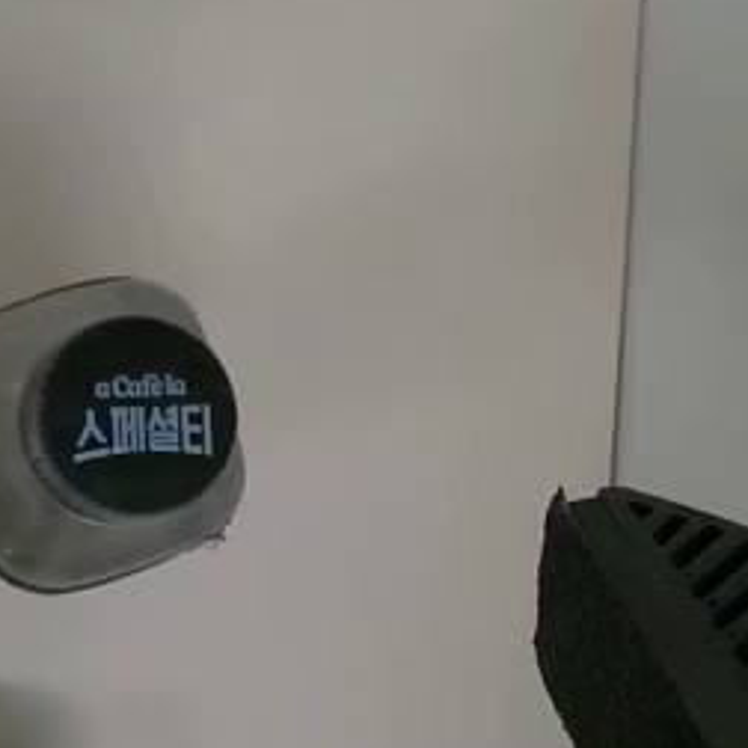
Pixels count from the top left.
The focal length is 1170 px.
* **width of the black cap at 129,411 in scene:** 4 cm
